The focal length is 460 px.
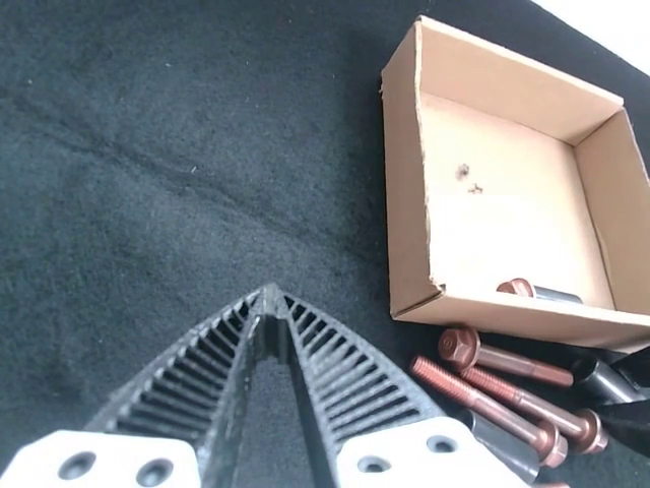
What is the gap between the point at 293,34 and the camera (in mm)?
240

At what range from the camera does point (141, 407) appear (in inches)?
3.15

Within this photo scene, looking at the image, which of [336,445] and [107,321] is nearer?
[336,445]

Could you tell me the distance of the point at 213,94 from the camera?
0.204m

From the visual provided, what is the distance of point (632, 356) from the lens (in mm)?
233

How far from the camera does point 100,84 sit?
184 mm

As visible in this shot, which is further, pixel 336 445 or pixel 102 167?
pixel 102 167

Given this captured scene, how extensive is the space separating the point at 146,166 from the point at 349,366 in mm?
122

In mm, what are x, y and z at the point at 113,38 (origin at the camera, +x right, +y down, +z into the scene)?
(-85, -84, 195)

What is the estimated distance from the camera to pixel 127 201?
171 millimetres

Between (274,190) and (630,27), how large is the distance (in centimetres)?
36.2

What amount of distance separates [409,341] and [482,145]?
139 millimetres

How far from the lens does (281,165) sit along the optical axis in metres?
0.204

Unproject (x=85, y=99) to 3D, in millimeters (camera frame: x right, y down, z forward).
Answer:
(-89, -54, 180)

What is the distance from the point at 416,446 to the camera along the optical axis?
76mm

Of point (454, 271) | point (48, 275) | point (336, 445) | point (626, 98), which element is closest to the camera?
point (336, 445)

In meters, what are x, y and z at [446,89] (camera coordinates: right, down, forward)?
(0.077, -0.086, 0.271)

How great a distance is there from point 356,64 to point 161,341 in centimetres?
17.7

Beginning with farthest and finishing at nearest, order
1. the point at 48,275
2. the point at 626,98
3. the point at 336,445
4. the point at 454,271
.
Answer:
the point at 626,98 > the point at 454,271 > the point at 48,275 > the point at 336,445

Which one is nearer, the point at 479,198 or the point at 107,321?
the point at 107,321

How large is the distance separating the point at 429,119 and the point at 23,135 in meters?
0.198

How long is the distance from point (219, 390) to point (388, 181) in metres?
0.154

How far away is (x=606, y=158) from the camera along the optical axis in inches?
11.38
